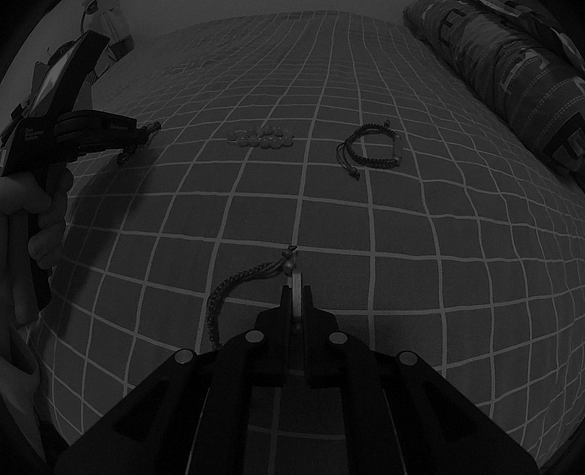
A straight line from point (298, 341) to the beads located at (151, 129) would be 27.6 cm long.
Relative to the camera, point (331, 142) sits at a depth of 19.0 cm.
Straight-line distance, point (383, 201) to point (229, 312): 12.8 cm.
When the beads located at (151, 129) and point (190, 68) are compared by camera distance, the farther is point (190, 68).
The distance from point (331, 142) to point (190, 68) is 47.6 cm.
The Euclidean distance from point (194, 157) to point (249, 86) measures 18.0 cm.
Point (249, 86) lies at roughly 27.7 cm from the camera.
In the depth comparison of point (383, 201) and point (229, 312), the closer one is point (229, 312).
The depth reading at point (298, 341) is 10.3 cm.
